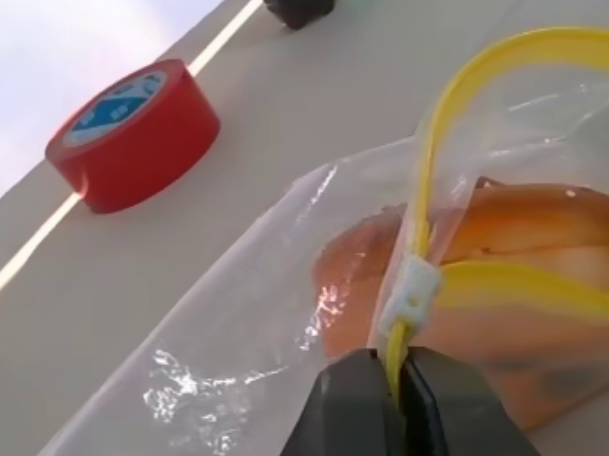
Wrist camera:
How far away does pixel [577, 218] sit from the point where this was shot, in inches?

That's 6 in.

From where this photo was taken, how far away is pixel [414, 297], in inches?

Around 4 in.

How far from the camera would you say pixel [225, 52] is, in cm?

61 cm.

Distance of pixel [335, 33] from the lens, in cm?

52 cm from the camera.

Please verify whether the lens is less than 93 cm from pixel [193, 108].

Yes

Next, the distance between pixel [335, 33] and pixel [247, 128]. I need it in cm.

I get 11 cm.

